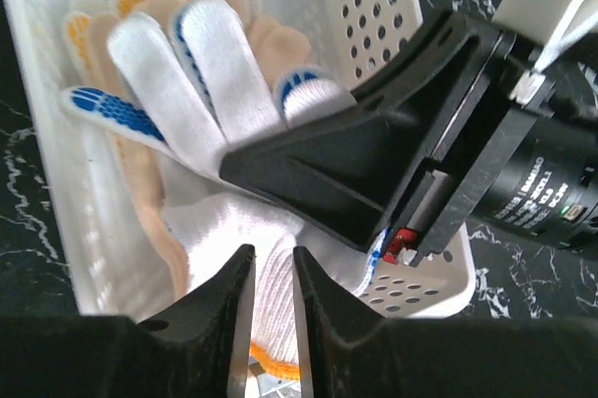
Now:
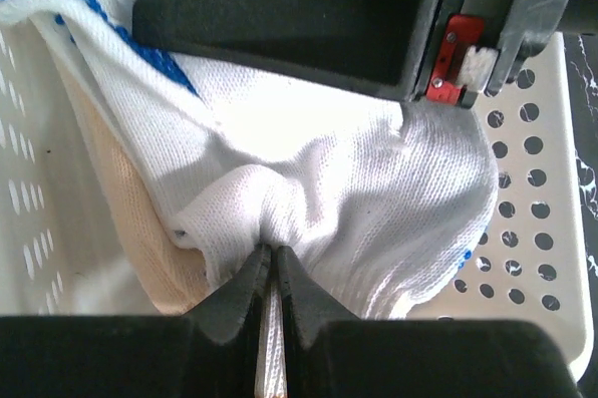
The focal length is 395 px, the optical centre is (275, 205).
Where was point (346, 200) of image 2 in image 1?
hidden
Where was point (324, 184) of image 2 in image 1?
hidden
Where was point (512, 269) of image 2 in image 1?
hidden
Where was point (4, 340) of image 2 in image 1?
on the gripper
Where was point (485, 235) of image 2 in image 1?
hidden
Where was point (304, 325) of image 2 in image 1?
on the gripper
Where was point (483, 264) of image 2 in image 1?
hidden
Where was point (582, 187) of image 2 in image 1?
hidden
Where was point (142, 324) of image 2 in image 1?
on the gripper
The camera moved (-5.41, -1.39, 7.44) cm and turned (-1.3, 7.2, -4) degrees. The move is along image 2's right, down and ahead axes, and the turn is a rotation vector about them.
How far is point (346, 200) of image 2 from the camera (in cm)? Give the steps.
In image 1: hidden, so can't triangulate
Depth by eye ≈ 14.7 cm
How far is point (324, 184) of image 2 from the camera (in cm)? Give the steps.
In image 1: hidden, so can't triangulate
Depth by eye ≈ 14.3 cm
